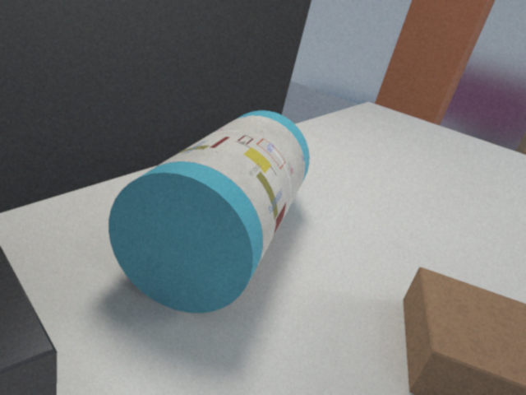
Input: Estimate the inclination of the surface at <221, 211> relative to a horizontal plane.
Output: 90 deg
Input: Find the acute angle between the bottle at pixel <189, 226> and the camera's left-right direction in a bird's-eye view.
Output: 74 deg
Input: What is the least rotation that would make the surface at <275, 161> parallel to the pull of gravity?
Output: 52 deg
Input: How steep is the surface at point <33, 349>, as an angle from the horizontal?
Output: 0 deg
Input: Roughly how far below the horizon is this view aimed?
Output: 26 deg
